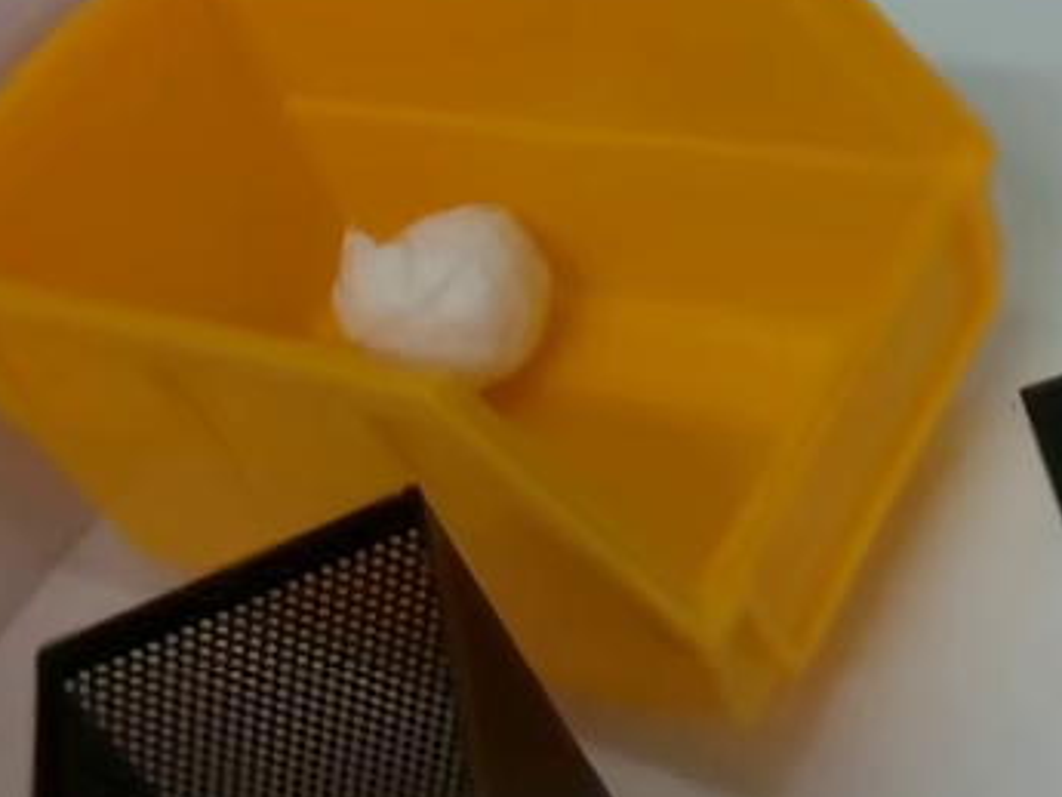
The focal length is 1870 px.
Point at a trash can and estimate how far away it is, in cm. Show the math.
Position in the image: (703, 410)
Edges: (4, 86), (952, 396)
Apparent size = √((952 − 4)² + (396 − 86)²) = 997 px
Physical size ≈ 23.7 cm
Depth = focal length × physical size ÷ apparent size = 1870 × 23.7 ÷ 997 = 44.5 cm
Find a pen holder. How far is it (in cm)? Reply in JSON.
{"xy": [300, 749], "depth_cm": 33.6}
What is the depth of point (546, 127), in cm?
47.3
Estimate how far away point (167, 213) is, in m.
0.49
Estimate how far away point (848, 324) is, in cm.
46.0
